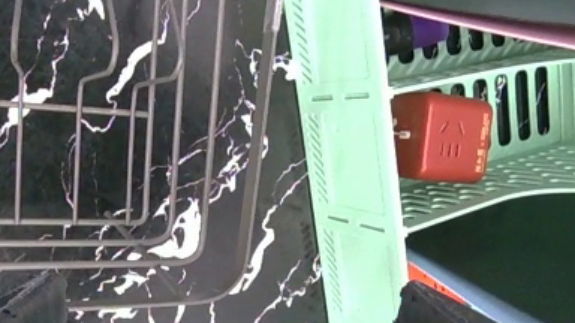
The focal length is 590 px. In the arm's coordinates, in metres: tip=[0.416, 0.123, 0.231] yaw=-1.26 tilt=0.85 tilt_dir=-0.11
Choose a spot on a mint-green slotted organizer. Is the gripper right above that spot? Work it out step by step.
Mint-green slotted organizer: pixel (346, 183)
Where the gripper would land: (71, 212)
Offset right in the image ≈ 0.163 m
Offset up in the image ≈ 0.015 m
Image right, in the arm's axes = (cos(yaw), sin(yaw)) = (cos(-1.26), sin(-1.26)) = (0.306, -0.952)
Image up, in the arm's axes = (-sin(yaw), cos(yaw)) = (0.952, 0.306)
Move = offset right × image right + offset up × image up = 0.163 × (0.306, -0.952) + 0.015 × (0.952, 0.306) = (0.064, -0.151) m
New position = tip + move = (0.416, 0.123) + (0.064, -0.151) = (0.480, -0.028) m
Distance to move = √(0.064² + (-0.151)²) = 0.164 m
Lined up (within 0.02 m)? 0.164 ≥ 0.02, so no
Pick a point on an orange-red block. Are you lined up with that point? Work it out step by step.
Orange-red block: pixel (443, 138)
Where the gripper would land: (71, 212)
Offset right in the image ≈ 0.224 m
Offset up in the image ≈ 0.043 m
Image right, in the arm's axes = (cos(yaw), sin(yaw)) = (cos(-1.26), sin(-1.26)) = (0.306, -0.952)
Image up, in the arm's axes = (-sin(yaw), cos(yaw)) = (0.952, 0.306)
Move = offset right × image right + offset up × image up = 0.224 × (0.306, -0.952) + 0.043 × (0.952, 0.306) = (0.109, -0.200) m
New position = tip + move = (0.416, 0.123) + (0.109, -0.200) = (0.525, -0.077) m
Distance to move = √(0.109² + (-0.200)²) = 0.228 m
Lined up (within 0.02 m)? 0.228 ≥ 0.02, so no
